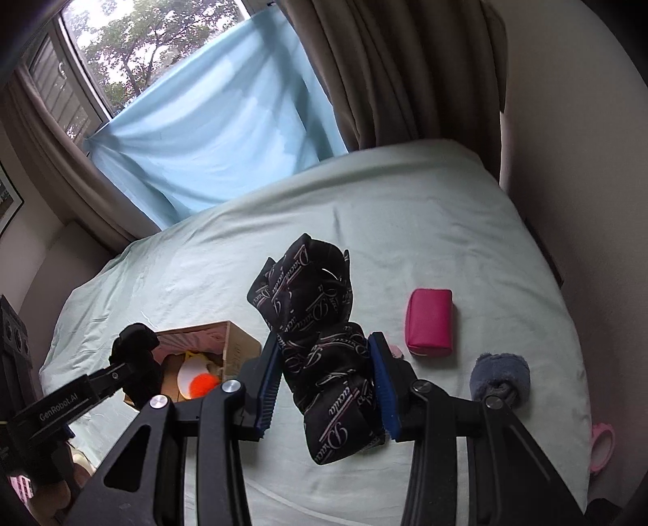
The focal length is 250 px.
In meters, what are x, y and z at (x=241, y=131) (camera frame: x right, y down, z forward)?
(-0.304, -0.536, 0.779)

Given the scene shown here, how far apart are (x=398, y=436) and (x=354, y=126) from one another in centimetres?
71.4

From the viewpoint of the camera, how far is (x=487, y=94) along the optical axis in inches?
16.69

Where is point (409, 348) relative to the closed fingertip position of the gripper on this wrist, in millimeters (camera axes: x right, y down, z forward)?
(114, 61, 176)

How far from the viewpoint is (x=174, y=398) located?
413mm

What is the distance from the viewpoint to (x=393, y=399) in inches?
2.81

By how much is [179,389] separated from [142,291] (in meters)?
0.48

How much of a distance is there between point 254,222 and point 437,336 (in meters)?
0.53

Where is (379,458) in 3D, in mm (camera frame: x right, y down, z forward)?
(74, 239, 252)

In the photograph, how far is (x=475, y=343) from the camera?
29.3 centimetres

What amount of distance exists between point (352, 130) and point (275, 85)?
1.107 ft

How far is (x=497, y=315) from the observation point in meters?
0.30

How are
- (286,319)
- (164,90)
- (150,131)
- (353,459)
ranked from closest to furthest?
(286,319), (353,459), (164,90), (150,131)

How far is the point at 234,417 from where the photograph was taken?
2.61 inches

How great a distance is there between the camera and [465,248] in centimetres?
38.0

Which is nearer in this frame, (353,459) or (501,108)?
(353,459)

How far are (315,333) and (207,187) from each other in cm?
109.0

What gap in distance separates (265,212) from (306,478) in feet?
2.00

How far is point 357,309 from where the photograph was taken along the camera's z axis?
1.309ft

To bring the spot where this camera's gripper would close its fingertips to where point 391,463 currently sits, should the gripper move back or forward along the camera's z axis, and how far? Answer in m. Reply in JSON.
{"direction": "forward", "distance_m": 0.113}

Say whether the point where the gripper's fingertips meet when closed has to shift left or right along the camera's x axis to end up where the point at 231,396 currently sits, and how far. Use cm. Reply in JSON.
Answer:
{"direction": "left", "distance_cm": 3.1}

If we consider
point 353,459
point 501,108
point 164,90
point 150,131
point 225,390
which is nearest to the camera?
point 225,390

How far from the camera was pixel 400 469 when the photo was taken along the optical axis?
23.2 cm

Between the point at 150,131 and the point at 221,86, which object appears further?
the point at 150,131

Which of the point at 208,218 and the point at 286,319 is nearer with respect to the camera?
the point at 286,319

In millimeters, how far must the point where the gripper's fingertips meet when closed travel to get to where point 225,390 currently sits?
65

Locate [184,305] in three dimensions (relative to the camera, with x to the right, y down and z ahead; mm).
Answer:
(-357, 80, 571)
